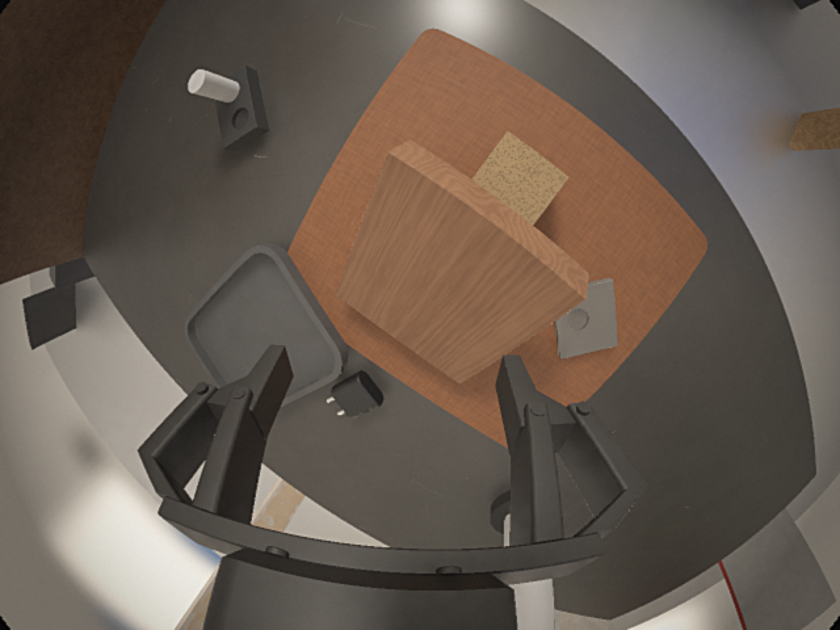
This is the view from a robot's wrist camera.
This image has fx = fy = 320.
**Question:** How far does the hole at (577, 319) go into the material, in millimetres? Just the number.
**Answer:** 4

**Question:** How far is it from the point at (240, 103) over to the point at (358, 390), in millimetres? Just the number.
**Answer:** 311

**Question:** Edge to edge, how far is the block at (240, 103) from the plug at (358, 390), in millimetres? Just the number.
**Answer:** 260

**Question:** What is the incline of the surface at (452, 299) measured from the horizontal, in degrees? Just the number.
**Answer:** 31

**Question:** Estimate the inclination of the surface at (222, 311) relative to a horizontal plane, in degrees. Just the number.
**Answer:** 0

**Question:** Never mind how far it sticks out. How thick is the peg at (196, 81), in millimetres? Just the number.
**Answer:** 23

